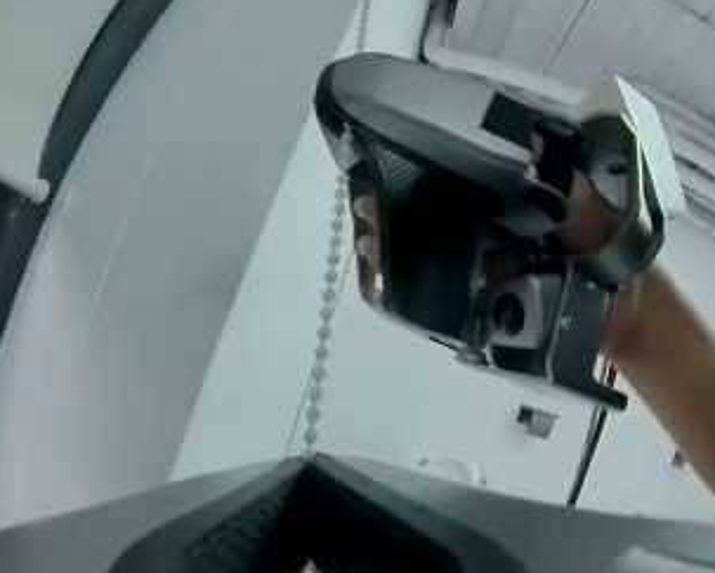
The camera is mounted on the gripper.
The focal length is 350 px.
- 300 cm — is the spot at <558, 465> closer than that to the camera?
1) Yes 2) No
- 1)
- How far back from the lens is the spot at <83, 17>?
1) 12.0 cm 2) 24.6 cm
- 2)
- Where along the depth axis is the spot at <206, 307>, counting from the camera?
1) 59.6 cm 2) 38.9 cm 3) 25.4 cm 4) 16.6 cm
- 3)
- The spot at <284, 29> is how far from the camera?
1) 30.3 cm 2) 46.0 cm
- 1)
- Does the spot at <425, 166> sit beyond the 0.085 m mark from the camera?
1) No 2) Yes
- 2)
